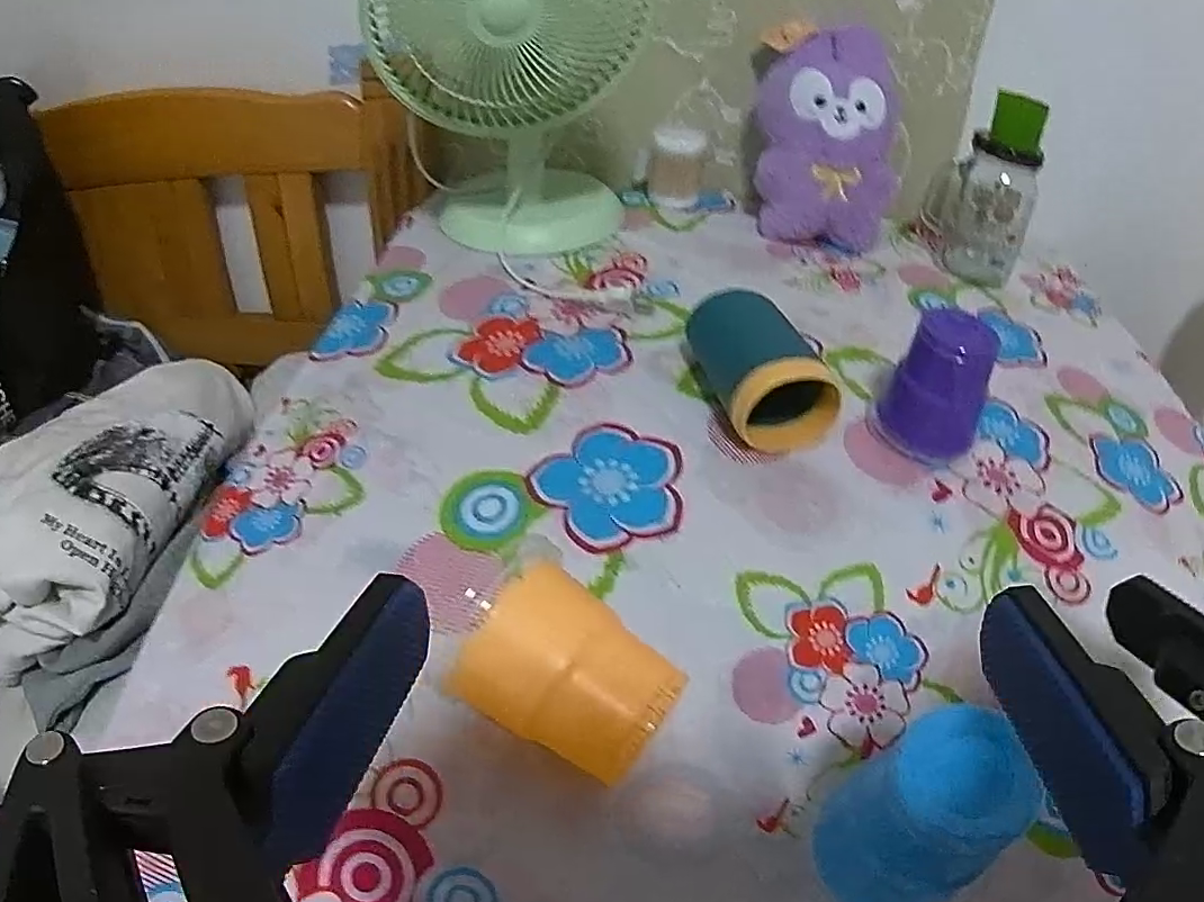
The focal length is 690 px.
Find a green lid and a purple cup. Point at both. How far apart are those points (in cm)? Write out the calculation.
Green lid: at (1021, 120), depth ≈ 54.3 cm
Purple cup: at (927, 409), depth ≈ 39.3 cm
Gap across the image ≈ 29.7 cm
Depth gap = 54.3 − 39.3 = 15.0 cm
Straight-line distance = √(gap across the image² + depth gap²) = √(29.7² + 15.0²) = 33.3 cm
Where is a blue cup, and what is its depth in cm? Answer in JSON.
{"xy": [940, 806], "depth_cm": 16.5}
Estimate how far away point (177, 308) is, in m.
0.723
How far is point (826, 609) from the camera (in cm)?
31.7
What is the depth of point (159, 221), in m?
0.645
